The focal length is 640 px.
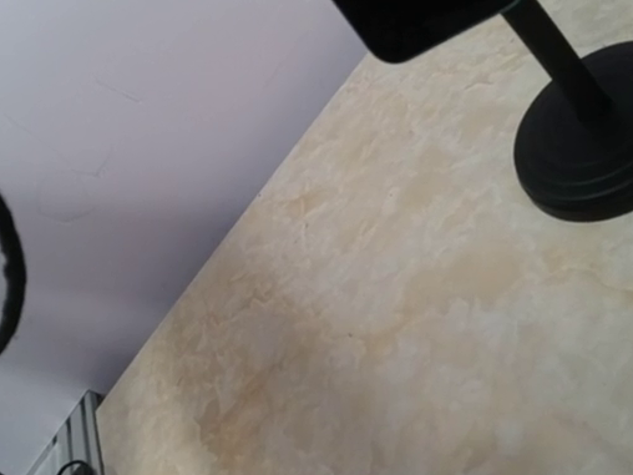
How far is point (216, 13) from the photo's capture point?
0.595m

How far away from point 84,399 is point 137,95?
0.333 metres

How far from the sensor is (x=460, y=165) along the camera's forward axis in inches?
16.09

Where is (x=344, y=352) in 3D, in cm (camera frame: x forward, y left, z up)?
(39.0, -1.8, -7.1)

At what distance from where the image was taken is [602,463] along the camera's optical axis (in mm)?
234

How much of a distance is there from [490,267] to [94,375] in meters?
0.494

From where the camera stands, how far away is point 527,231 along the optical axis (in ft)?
1.094

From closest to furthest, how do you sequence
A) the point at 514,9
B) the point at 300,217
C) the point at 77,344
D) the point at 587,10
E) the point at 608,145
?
the point at 514,9
the point at 608,145
the point at 587,10
the point at 300,217
the point at 77,344

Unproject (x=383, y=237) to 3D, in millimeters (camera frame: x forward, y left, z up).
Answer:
(428, -45, 0)

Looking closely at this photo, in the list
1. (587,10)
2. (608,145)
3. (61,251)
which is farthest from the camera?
(61,251)

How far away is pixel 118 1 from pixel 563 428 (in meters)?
0.514

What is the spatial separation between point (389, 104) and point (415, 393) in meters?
0.276

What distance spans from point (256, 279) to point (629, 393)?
33.8 cm

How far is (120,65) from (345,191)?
25.6 centimetres

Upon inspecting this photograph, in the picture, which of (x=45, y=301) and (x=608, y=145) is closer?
(x=608, y=145)

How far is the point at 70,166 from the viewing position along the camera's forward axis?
1.933ft

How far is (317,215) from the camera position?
0.511 m

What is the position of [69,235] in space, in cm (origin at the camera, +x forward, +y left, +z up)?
(61.0, 24.8, 0.3)

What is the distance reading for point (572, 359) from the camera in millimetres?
271

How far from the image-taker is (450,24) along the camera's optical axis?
0.236m

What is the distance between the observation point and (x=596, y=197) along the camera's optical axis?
0.968 ft

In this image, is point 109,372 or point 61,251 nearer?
point 61,251

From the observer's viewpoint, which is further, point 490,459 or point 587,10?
point 587,10
